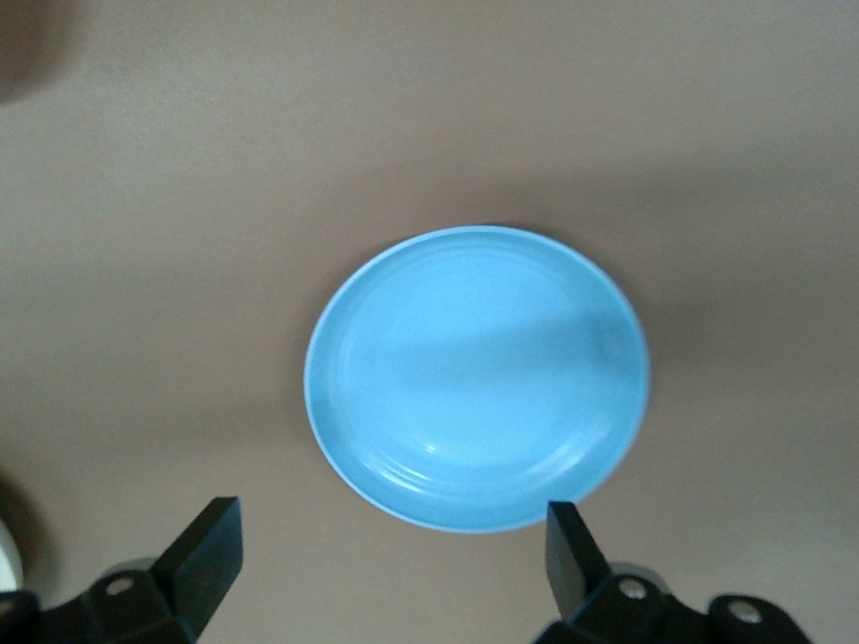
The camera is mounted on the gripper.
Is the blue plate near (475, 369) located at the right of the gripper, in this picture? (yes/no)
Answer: yes
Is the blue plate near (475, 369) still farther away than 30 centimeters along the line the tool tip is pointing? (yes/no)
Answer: no
